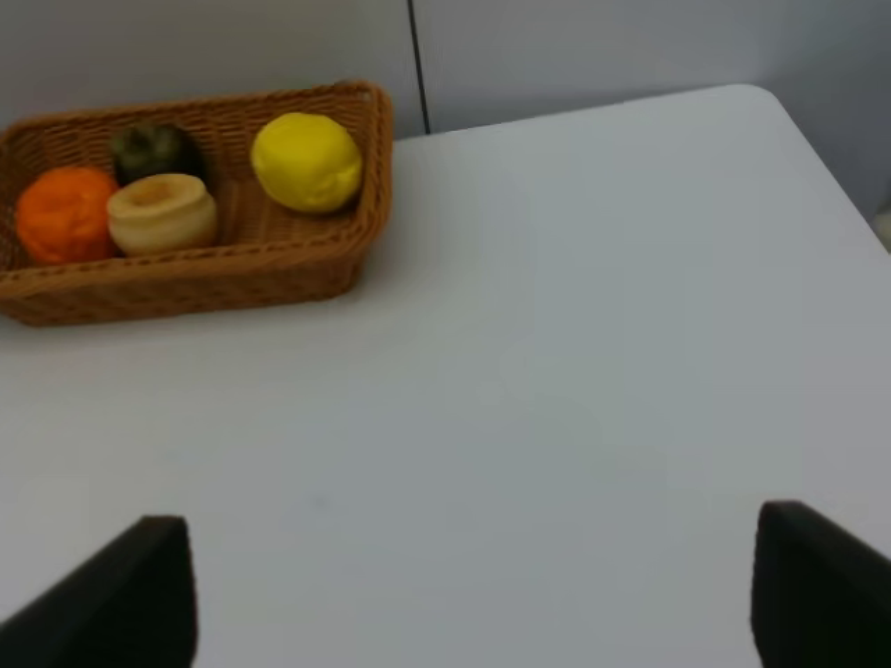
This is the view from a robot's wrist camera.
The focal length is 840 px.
end effector advance needed to reach the tan basket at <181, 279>: 395 millimetres
the tan basket lateral offset from the gripper axis: 164 millimetres to the left
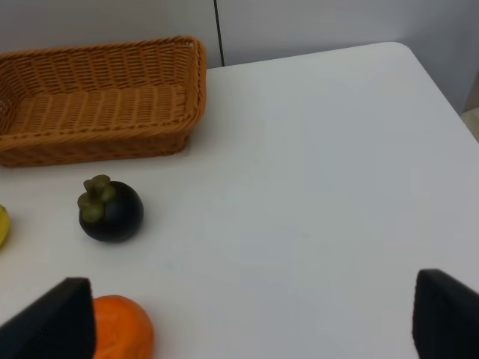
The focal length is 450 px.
end effector advance needed to reach the mangosteen at <111, 211>: 299 millimetres
the mangosteen at <111, 211> lateral offset from the gripper axis: 127 millimetres to the left
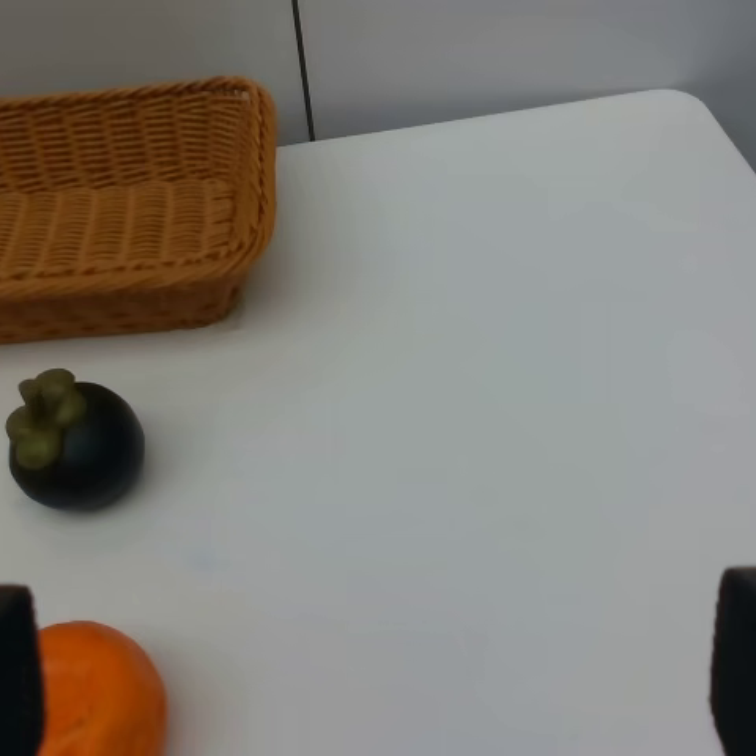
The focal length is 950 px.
end effector advance needed to reach the mangosteen: 299 millimetres
the mangosteen lateral offset from the gripper axis: 129 millimetres to the left
